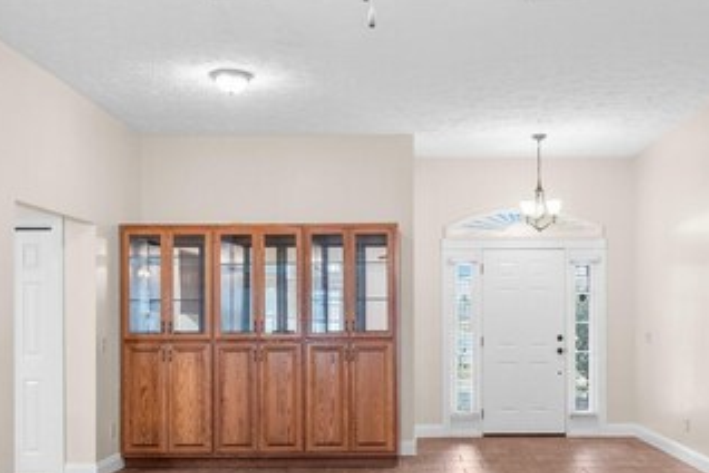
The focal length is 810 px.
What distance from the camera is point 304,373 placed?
6.71 m

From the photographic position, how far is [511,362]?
27.8 ft

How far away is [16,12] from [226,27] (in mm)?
1112

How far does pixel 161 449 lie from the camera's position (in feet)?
22.1

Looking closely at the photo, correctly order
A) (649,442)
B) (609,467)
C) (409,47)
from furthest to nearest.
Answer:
(649,442)
(609,467)
(409,47)

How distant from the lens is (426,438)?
826 cm

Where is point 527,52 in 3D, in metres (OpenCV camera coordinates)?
(1.09, -1.14, 5.15)

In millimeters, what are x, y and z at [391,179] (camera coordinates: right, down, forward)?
(342, -496, 7305)

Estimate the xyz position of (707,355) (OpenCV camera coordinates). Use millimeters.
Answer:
(2823, 947, 6182)

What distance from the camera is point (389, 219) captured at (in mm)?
7228

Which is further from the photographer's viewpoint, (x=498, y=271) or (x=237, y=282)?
(x=498, y=271)

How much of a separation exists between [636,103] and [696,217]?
1.10m

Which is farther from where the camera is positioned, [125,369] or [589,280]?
[589,280]

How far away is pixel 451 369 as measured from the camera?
8491mm

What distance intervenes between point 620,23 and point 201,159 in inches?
160

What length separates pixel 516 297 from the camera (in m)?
8.56

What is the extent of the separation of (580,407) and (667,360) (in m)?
1.44

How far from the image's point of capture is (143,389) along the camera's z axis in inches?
268

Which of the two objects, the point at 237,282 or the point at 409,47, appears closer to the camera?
the point at 409,47

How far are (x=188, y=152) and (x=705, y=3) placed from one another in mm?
4638

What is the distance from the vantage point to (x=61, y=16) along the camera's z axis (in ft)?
15.5

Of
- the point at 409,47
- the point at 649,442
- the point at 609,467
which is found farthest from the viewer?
the point at 649,442

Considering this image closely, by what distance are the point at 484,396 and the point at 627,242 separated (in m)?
2.24
